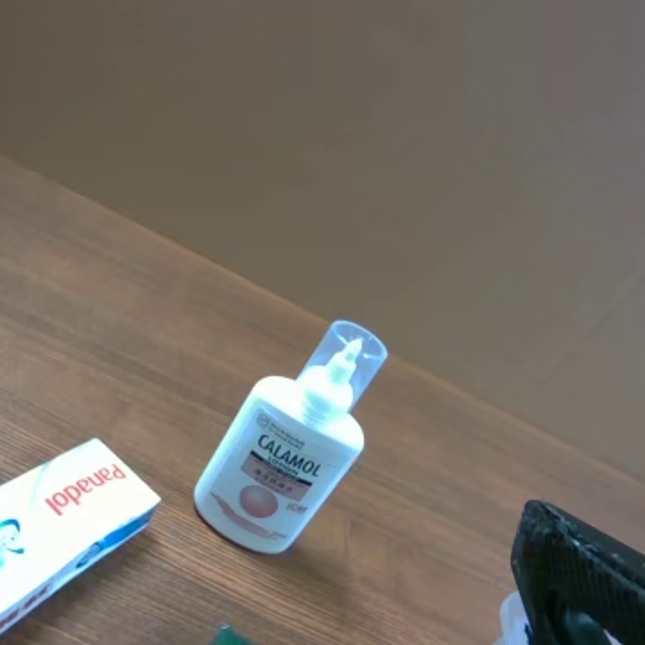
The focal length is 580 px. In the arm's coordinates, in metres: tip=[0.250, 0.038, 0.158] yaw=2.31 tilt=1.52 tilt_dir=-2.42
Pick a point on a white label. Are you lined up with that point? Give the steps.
White label: at (278, 472)
Spot straight below the gripper: below the image
Gap right in the image ≈ 0.073 m
Gap up in the image ≈ 0.153 m
Image right, in the arm's axes = (cos(yaw), sin(yaw)) = (cos(2.31), sin(2.31)) = (-0.674, 0.739)
Image up, in the arm's axes = (-sin(yaw), cos(yaw)) = (-0.739, -0.674)
Move = gap right × image right + gap up × image up = 0.073 × (-0.674, 0.739) + 0.153 × (-0.739, -0.674) = (-0.162, -0.049) m
Target = tip + move = (0.250, 0.038) + (-0.162, -0.049) = (0.088, -0.011) m
Distance to move = √((-0.162)² + (-0.049)²) = 0.169 m
Lined up (within 0.02 m)? 0.169 ≥ 0.02, so no
